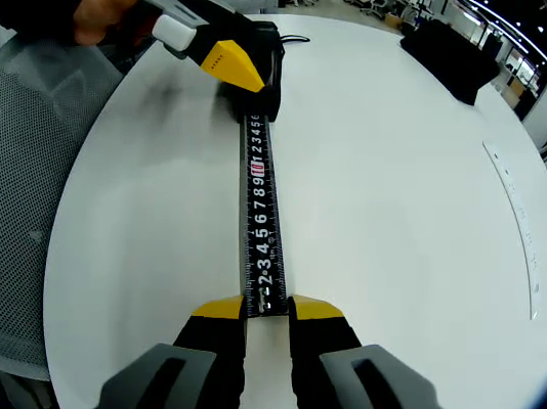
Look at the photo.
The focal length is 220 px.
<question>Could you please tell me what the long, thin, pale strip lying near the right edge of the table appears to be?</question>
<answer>It appears to be a ruler.</answer>
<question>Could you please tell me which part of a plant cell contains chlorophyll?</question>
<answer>The chloroplast</answer>
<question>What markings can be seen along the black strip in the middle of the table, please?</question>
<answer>It has white numbers and small graduation lines, with one number highlighted in a reddish box.</answer>
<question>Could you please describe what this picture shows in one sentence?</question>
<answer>A gripper with yellow-tipped fingers holds the end of a black measuring tape pulled out across a white table, while a second yellow and black gripper is at the other end.</answer>
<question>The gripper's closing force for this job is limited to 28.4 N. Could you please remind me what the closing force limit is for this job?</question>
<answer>28.4 N</answer>
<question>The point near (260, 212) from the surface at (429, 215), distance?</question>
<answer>The direct distance between the point near (260, 212) and the surface at (429, 215) works out to 151 mm.</answer>
